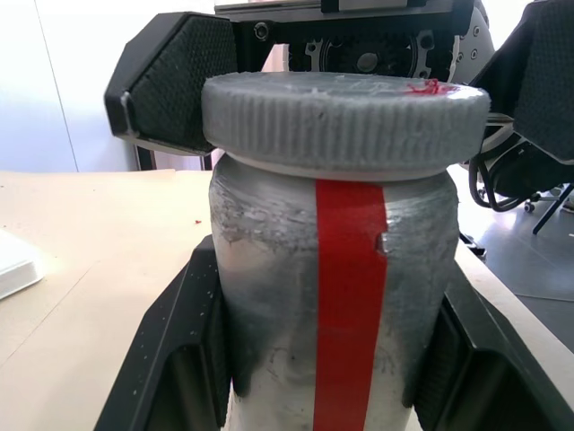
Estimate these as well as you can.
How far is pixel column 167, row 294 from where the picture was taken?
The z-distance from the camera to pixel column 167, row 294 is 2.6in.
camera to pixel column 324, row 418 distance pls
The estimated depth of pixel column 324, row 418 from the camera is 2.5in.
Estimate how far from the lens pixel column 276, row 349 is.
Looking through the camera, pixel column 276, row 349 is about 2.4in away.
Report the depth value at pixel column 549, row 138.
The camera is separated from pixel column 549, row 138 by 2.8in.
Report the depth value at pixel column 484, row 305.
From where the picture was taken, pixel column 484, row 305 is about 2.5in away.
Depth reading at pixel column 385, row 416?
The z-distance from the camera to pixel column 385, row 416 is 2.7in.
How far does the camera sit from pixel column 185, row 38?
The distance from the camera to pixel column 185, row 38 is 2.5in.
